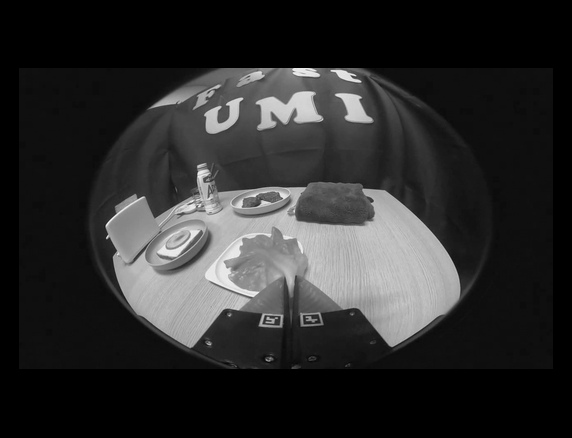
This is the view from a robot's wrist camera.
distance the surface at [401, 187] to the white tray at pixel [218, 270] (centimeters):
87.2
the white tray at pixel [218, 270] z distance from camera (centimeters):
18.9
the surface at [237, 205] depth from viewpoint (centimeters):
46.4
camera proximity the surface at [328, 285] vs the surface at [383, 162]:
surface at [328, 285]
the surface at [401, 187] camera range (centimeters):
54.0
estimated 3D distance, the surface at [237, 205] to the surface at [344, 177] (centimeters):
54.3
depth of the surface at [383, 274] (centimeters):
15.3
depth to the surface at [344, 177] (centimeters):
63.5
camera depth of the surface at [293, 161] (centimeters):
63.6
